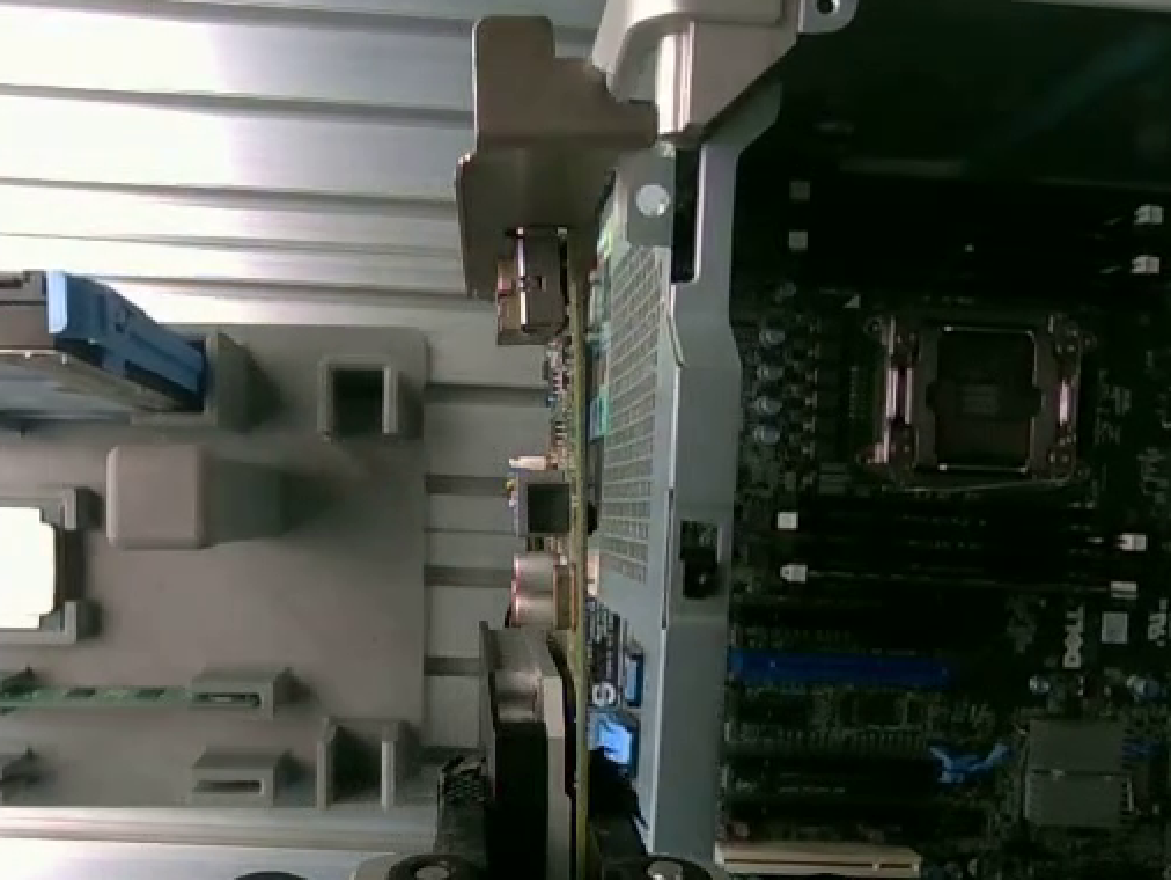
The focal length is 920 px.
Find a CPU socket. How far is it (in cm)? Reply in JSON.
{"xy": [980, 392], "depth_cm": 38.3}
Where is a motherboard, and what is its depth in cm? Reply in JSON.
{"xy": [984, 594], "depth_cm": 38.8}
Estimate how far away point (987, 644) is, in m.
0.39
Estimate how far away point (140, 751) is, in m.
0.39
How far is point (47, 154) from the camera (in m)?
0.39
